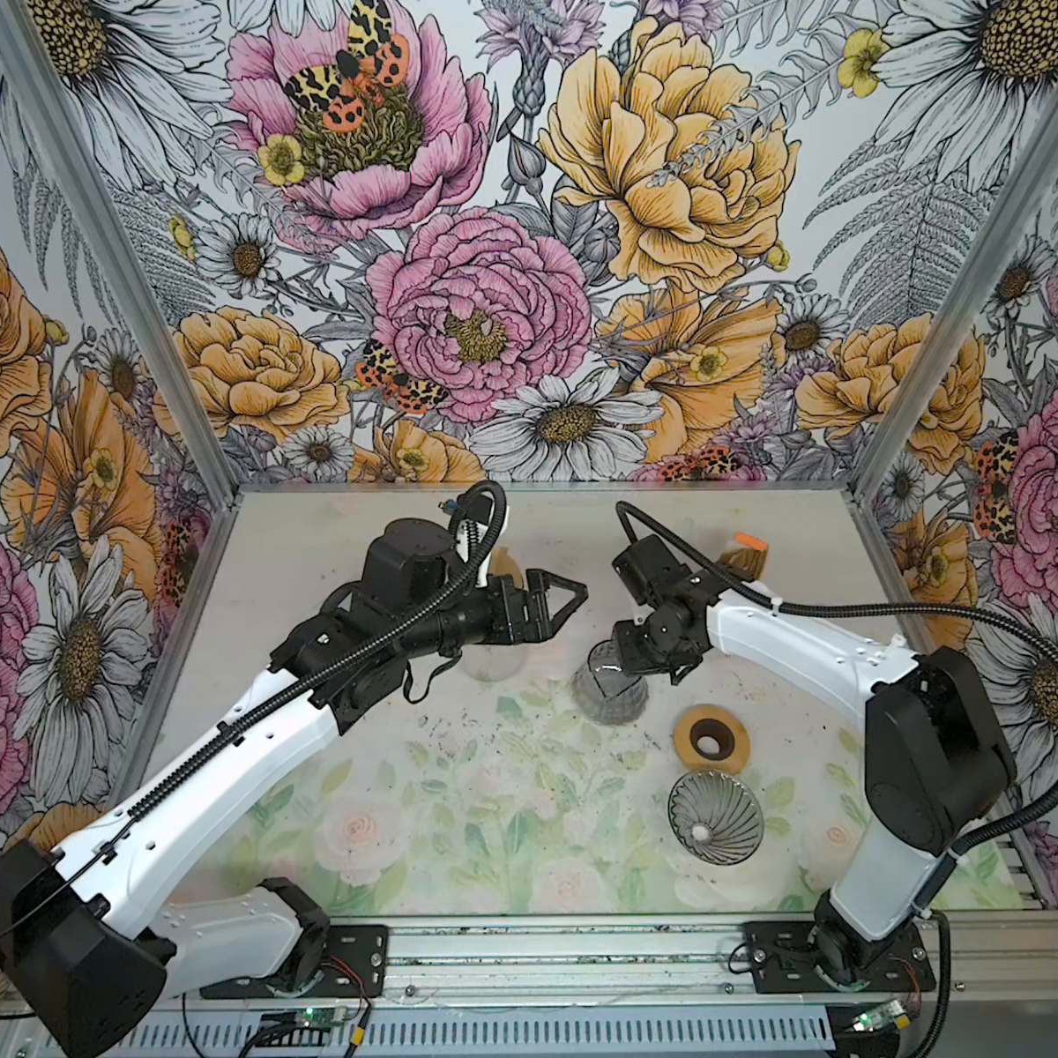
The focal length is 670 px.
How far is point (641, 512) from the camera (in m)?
0.70
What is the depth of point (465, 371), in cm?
109.7
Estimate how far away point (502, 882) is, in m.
0.81
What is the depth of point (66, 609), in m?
0.84
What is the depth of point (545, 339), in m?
1.06
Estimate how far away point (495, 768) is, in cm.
90.2
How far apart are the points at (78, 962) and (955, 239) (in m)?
1.23
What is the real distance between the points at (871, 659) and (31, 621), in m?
0.88
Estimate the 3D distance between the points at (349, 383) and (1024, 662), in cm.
107.2
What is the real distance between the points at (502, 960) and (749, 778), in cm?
38.5
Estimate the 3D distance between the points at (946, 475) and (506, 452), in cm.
72.2
